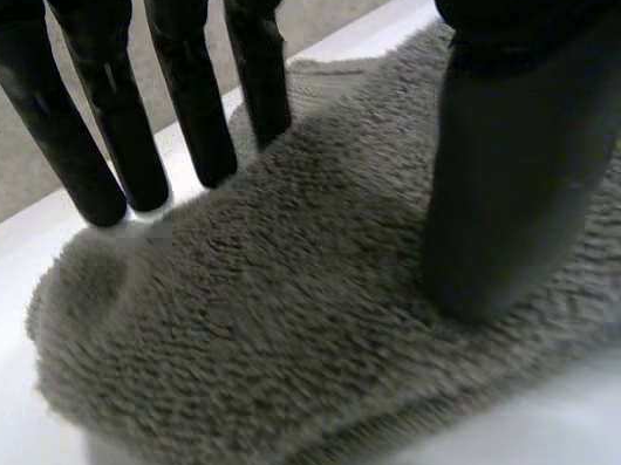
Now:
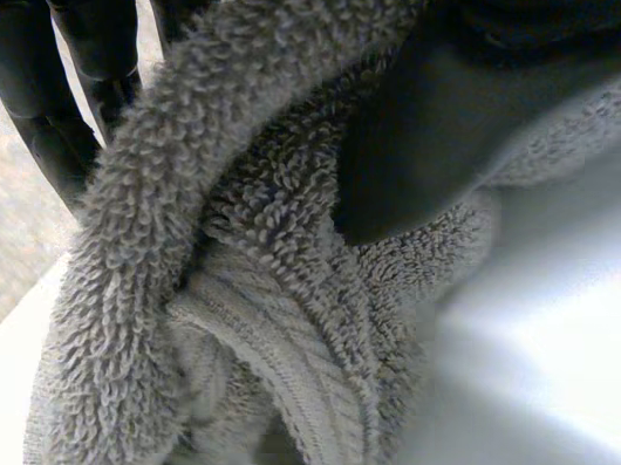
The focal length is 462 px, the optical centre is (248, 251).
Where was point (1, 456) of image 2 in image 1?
out of view
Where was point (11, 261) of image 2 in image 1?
out of view
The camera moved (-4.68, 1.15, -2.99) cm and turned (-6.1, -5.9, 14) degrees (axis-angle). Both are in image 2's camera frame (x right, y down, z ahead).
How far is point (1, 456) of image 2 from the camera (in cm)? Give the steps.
Same point in image 1: out of view, so can't triangulate
Estimated depth ≈ 33.2 cm
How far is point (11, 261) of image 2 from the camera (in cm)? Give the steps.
Same point in image 1: out of view, so can't triangulate
Estimated depth ≈ 54.9 cm
